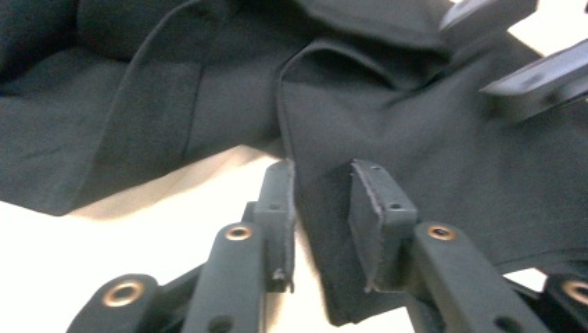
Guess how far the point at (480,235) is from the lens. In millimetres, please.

130

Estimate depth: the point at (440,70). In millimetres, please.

162

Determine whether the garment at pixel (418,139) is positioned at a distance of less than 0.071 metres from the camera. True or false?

False

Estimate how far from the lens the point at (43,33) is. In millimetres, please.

119

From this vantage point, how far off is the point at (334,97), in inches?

5.9

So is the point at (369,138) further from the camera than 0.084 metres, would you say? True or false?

True

